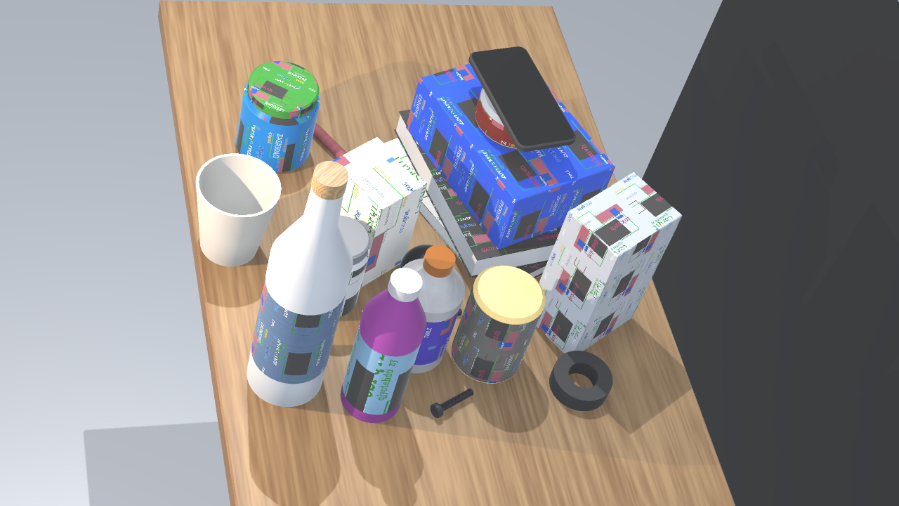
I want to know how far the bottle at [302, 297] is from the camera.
About 1.43 meters from the camera.
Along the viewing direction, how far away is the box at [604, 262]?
It's about 1.56 meters away.
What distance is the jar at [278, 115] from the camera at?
Depth: 1.68 meters.
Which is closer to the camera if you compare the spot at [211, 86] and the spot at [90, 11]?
It's the spot at [211, 86].
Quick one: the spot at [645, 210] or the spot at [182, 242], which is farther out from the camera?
The spot at [182, 242] is farther.
